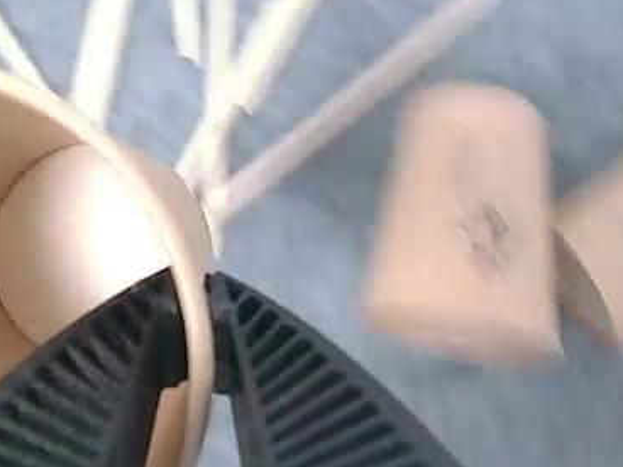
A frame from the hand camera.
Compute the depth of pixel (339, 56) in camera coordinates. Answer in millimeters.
351 mm.
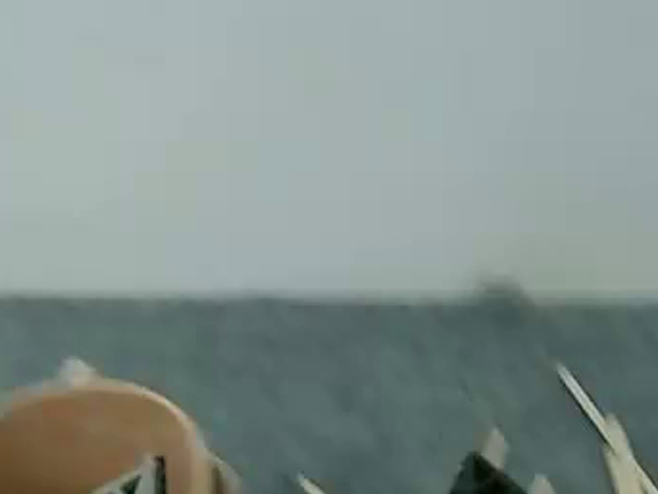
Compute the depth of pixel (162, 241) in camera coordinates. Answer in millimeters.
544 mm.
